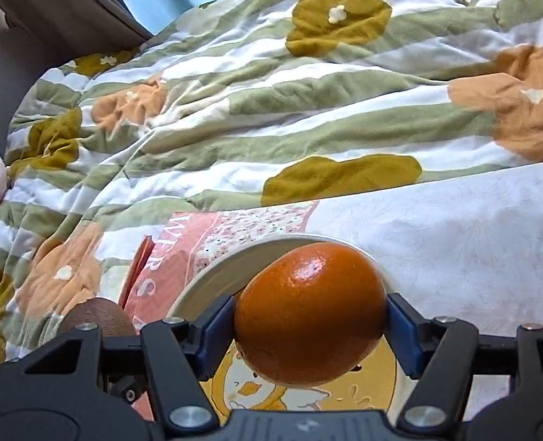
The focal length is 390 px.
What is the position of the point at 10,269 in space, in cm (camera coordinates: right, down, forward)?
(-62.8, 12.0, 80.1)

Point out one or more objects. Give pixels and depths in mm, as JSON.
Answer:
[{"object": "glossy orange", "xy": [309, 314], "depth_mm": 114}]

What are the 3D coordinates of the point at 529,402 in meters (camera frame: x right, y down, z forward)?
(0.043, 0.032, 0.053)

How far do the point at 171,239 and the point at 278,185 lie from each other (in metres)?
0.272

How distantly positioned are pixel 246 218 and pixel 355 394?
22.6 cm

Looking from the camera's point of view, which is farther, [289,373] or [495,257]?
[495,257]

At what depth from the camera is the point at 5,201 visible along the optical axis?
0.891m

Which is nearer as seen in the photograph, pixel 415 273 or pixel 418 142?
pixel 415 273

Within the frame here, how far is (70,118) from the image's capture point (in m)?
0.981

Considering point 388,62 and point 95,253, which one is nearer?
point 388,62

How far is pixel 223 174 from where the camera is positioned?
73.5 centimetres

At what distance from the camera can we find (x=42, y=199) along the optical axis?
0.863m

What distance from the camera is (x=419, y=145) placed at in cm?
56.3

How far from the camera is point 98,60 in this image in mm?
1282

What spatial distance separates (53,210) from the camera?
0.859 m

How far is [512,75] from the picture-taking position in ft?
1.850

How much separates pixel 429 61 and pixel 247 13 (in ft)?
1.829

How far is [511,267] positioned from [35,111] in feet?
4.325
